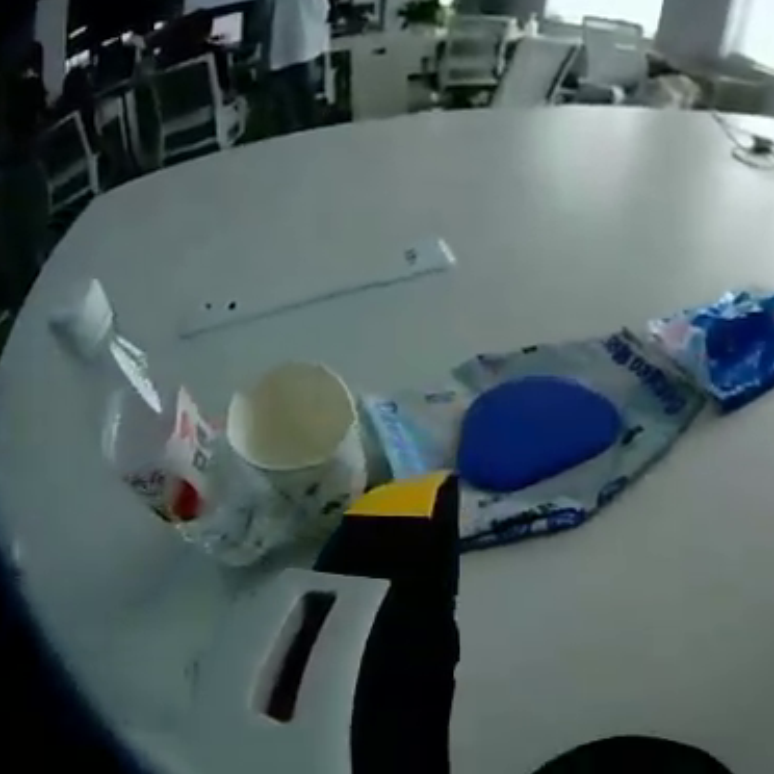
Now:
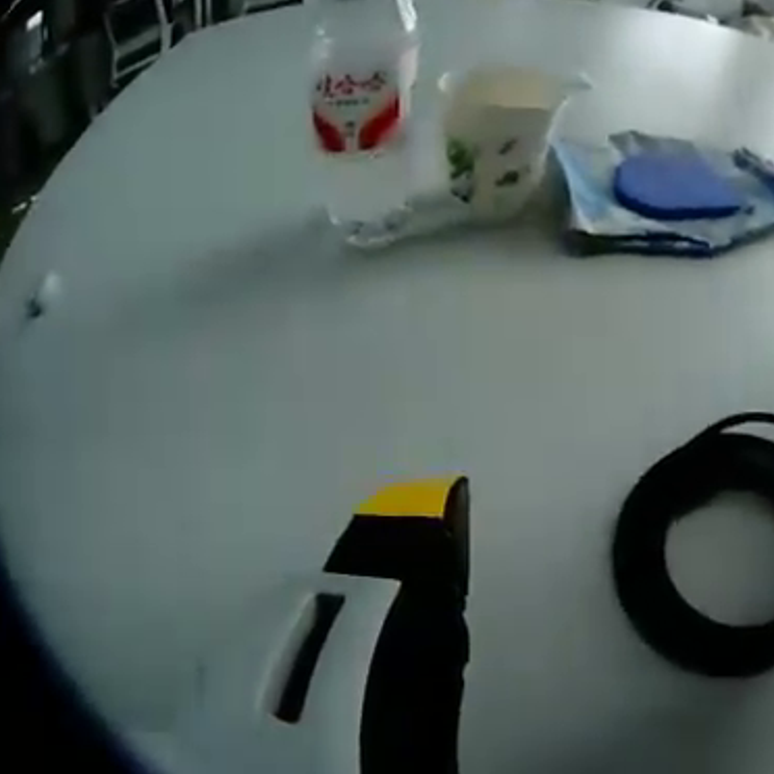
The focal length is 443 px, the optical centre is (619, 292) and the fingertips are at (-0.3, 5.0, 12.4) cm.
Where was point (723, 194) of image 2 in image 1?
[594, 423]
